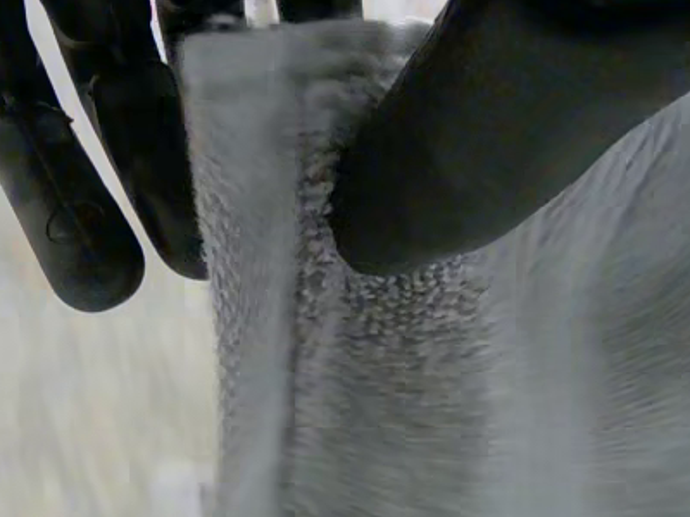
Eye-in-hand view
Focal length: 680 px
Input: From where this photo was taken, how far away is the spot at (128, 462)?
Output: 48.2 cm
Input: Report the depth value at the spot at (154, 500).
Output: 48.5 cm
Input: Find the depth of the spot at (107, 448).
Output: 47.8 cm
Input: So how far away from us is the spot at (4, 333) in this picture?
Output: 46.2 cm
